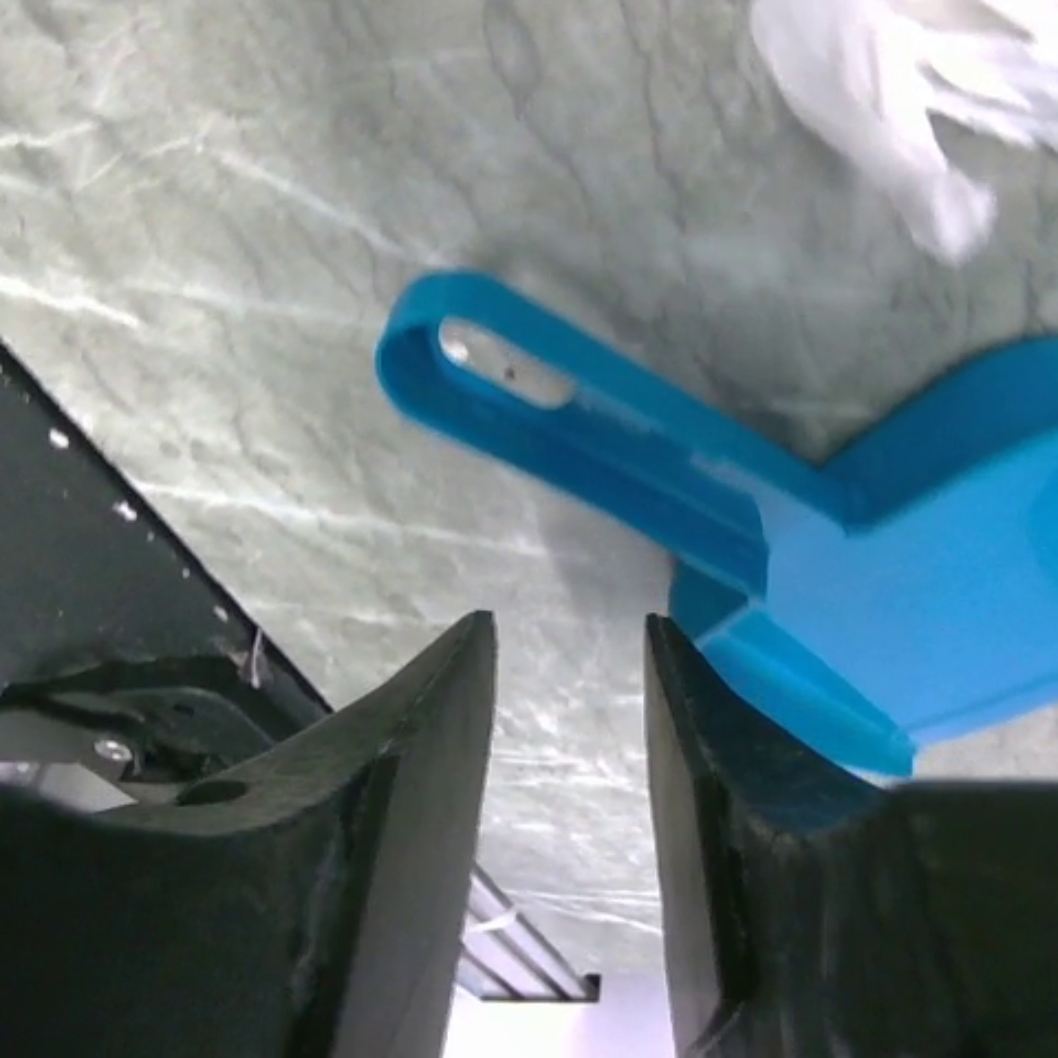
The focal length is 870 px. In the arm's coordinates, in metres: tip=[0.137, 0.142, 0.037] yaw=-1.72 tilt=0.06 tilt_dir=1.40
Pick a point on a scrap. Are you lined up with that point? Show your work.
Scrap: at (1021, 78)
Spot straight below the gripper: (578, 507)
Error right in the image ≈ 0.051 m
Error up in the image ≈ 0.086 m
Image right, in the arm's axes = (cos(yaw), sin(yaw)) = (cos(-1.72), sin(-1.72)) = (-0.149, -0.989)
Image up, in the arm's axes = (-sin(yaw), cos(yaw)) = (0.989, -0.149)
Move = error right · image right + error up · image up = 0.051 · (-0.149, -0.989) + 0.086 · (0.989, -0.149) = (0.077, -0.063) m
Target = tip + move = (0.137, 0.142) + (0.077, -0.063) = (0.214, 0.079) m
Length of the move = √(0.077² + (-0.063)²) = 0.099 m
Lined up (within 0.02 m)? 0.099 ≥ 0.02, so no
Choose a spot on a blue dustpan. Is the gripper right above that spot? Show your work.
Blue dustpan: at (1021, 552)
Spot straight below the gripper: (578, 507)
Error right in the image ≈ 0.084 m
Error up in the image ≈ -0.003 m
Image right, in the arm's axes = (cos(yaw), sin(yaw)) = (cos(-1.72), sin(-1.72)) = (-0.149, -0.989)
Image up, in the arm's axes = (-sin(yaw), cos(yaw)) = (0.989, -0.149)
Move = error right · image right + error up · image up = 0.084 · (-0.149, -0.989) + (-0.003) · (0.989, -0.149) = (-0.015, -0.083) m
Target = tip + move = (0.137, 0.142) + (-0.015, -0.083) = (0.122, 0.059) m
Length of the move = √((-0.015)² + (-0.083)²) = 0.084 m
Lined up (within 0.02 m)? 0.084 ≥ 0.02, so no
